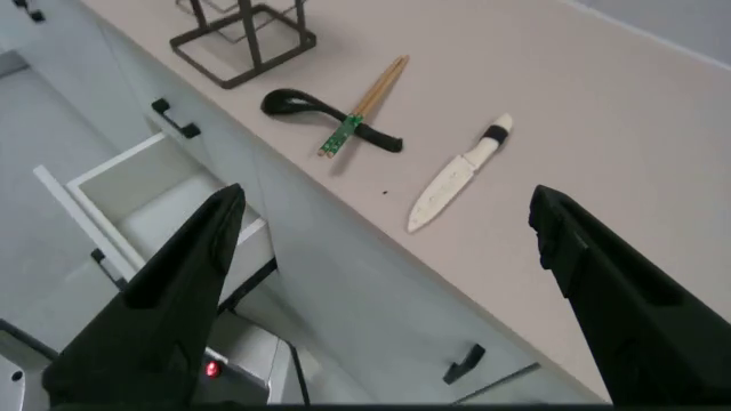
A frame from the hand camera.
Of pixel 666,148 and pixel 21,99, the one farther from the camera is pixel 21,99.
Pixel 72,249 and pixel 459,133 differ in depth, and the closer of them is pixel 459,133.
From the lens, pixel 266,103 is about four hundred ten millimetres away.
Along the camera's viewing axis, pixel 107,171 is six hundred ninety-nine millimetres out.
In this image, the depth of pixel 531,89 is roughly four hundred ninety-three millimetres.
